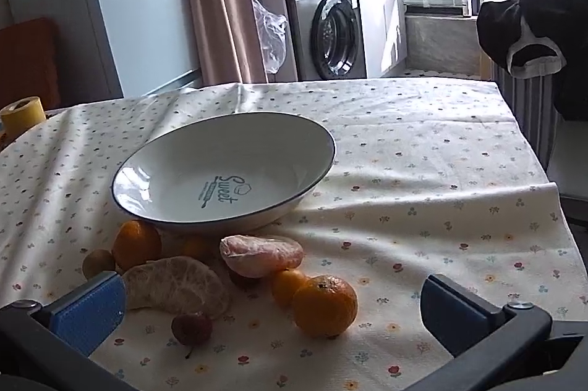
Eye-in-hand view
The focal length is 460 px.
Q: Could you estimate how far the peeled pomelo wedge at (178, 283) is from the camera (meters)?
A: The peeled pomelo wedge at (178, 283) is at a depth of 0.304 m.
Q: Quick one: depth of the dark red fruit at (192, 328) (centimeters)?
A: The estimated depth of the dark red fruit at (192, 328) from the camera is 26.5 cm.
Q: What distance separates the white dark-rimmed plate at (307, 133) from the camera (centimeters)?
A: From the viewpoint of this photo, the white dark-rimmed plate at (307, 133) is 44.6 cm away.
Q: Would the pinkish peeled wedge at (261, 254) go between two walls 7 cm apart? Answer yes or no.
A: Yes
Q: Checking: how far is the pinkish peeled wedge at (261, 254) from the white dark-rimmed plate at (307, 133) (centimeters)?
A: The distance from the pinkish peeled wedge at (261, 254) to the white dark-rimmed plate at (307, 133) is 19.0 cm.
